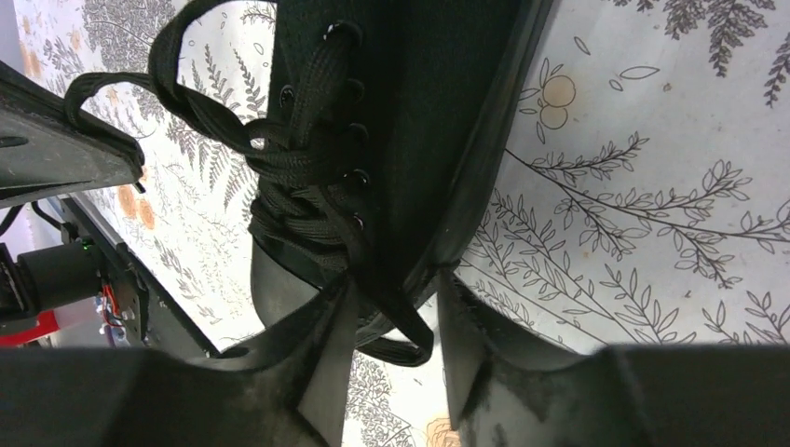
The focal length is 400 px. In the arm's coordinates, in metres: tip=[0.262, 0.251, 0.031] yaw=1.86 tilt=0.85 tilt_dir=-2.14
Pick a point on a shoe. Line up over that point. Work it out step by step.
Shoe: at (399, 74)
Spot straight below the gripper: (396, 277)
Error right in the picture ≈ 0.009 m
Error up in the picture ≈ 0.070 m
Picture right, in the arm's axes = (cos(yaw), sin(yaw)) = (cos(1.86), sin(1.86)) = (-0.285, 0.958)
Picture up, in the arm's axes = (-sin(yaw), cos(yaw)) = (-0.958, -0.285)
Move = error right × picture right + error up × picture up = 0.009 × (-0.285, 0.958) + 0.070 × (-0.958, -0.285) = (-0.070, -0.011) m
Goal = tip + move = (0.262, 0.251) + (-0.070, -0.011) = (0.192, 0.240) m
Length of the move = √((-0.070)² + (-0.011)²) = 0.071 m
Lined up before the move (within 0.02 m)? 0.071 ≥ 0.02, so no
